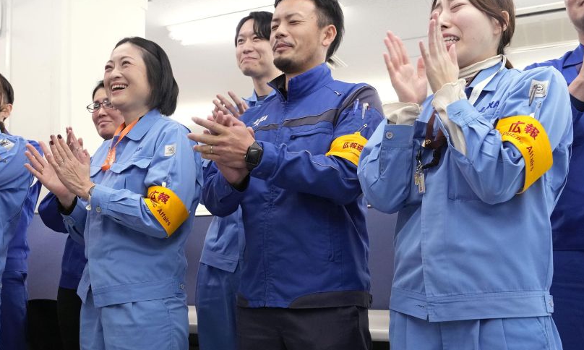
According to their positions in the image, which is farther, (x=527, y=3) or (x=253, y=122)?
(x=527, y=3)

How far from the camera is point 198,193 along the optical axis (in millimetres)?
2024

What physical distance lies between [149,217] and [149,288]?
211mm

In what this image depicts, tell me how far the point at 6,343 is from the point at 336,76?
18.9ft

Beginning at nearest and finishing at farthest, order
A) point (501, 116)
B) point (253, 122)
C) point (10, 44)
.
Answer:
point (501, 116), point (253, 122), point (10, 44)

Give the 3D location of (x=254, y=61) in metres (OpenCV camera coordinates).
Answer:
(-0.16, -0.47, 2.50)

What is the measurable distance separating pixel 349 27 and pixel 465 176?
474 centimetres

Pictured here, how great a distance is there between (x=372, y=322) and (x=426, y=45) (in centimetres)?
121

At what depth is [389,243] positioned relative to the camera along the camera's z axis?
262 cm

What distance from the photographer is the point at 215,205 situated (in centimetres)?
185

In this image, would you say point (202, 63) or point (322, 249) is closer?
point (322, 249)

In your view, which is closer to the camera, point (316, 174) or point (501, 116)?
point (501, 116)

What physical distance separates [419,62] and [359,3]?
380 centimetres

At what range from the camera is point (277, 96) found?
1.97m

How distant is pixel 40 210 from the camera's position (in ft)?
7.96

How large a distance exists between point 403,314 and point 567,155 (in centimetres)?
50

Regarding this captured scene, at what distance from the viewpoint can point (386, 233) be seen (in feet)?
8.67

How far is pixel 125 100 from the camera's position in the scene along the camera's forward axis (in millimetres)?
2095

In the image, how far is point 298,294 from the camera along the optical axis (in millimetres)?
1621

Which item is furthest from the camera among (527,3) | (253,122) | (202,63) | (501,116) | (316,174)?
(202,63)

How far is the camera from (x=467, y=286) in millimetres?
1228

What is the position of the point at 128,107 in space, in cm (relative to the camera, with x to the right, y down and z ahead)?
(-57, -23, 211)

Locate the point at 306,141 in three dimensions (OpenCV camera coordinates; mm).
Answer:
(41, -99, 1798)
